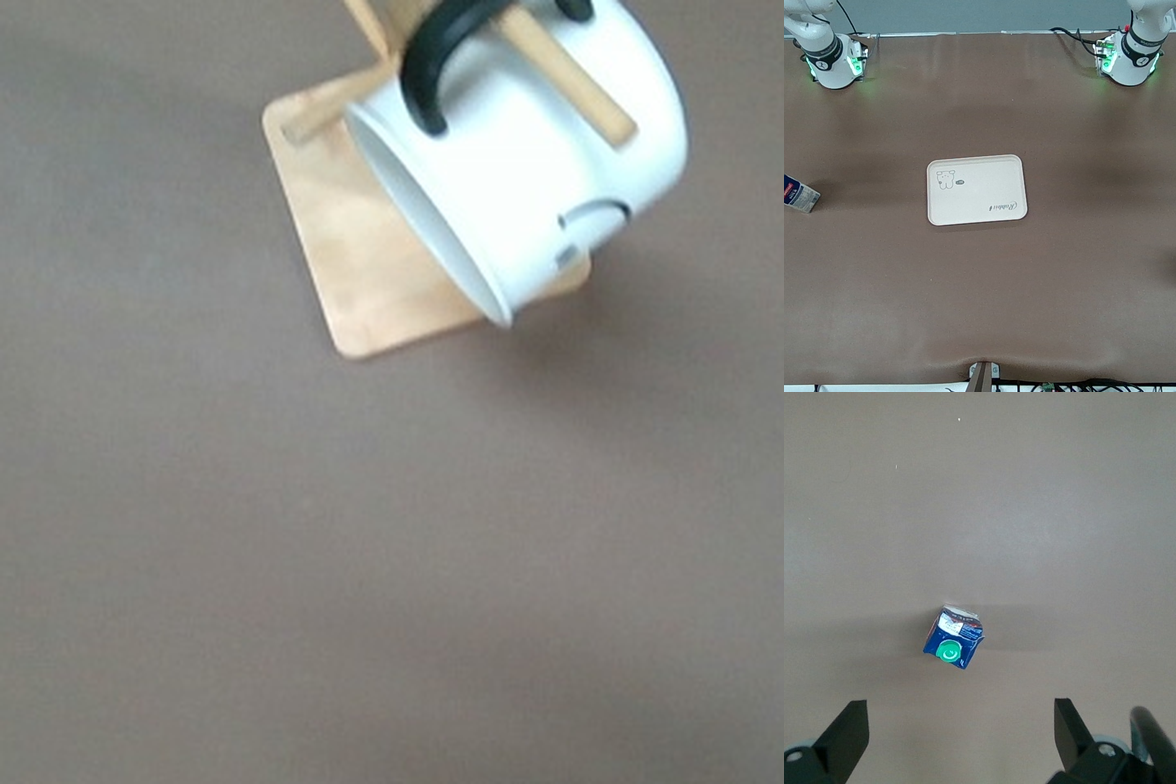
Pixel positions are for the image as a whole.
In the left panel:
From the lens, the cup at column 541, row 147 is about 0.324 m away.
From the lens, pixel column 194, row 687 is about 0.602 m away.
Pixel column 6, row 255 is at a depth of 0.625 m.
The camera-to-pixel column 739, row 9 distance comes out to 0.620 m.
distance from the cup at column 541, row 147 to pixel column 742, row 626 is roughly 0.386 m
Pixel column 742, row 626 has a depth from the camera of 0.594 m.
